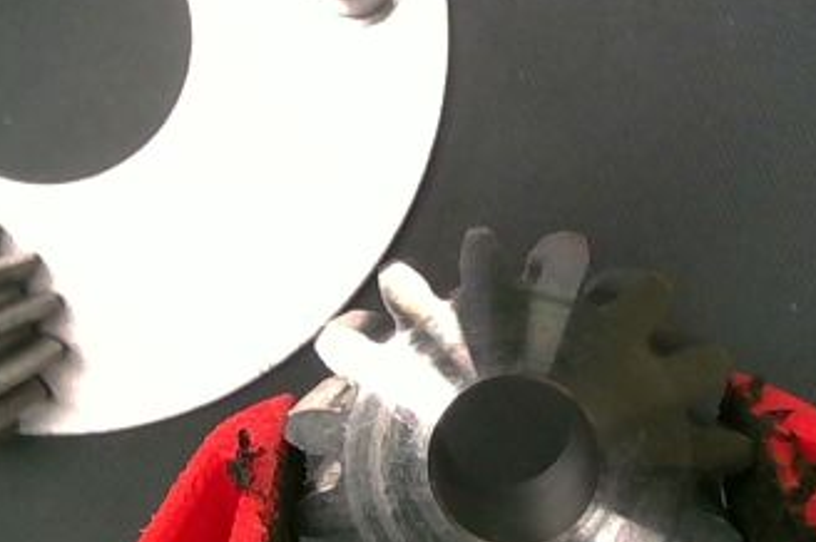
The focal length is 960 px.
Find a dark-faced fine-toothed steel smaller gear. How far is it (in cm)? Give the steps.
Location: (459, 493)
Edges: (310, 492), (729, 431)
Size in the image = sqrt((729 - 310)^2 + (492 - 431)^2) = 423 px
True size ≈ 3.8 cm
Depth = focal length * true size / size in the image = 960 * 3.8 / 423 = 8.6 cm
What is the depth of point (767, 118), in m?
0.176
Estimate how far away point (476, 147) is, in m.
0.172
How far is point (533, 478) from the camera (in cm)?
9.2
